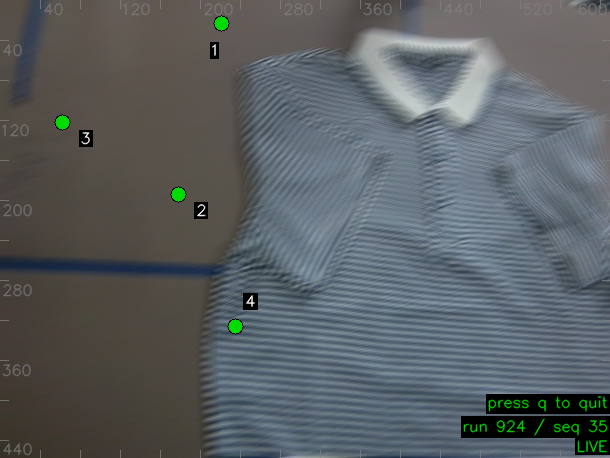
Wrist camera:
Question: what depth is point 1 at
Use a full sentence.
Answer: Looking through the camera, point 1 is about 47.1cm away.

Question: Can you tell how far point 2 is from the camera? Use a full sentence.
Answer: In camera coordinates, point 2 has a depth of 40.5cm.

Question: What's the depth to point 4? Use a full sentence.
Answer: The depth of point 4 is 38.0cm.

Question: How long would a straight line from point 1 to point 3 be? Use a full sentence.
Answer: The distance of point 1 from point 3 is about 19.3cm.

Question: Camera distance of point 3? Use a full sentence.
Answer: As far as I can tell, point 3 is 39.9cm from the camera.

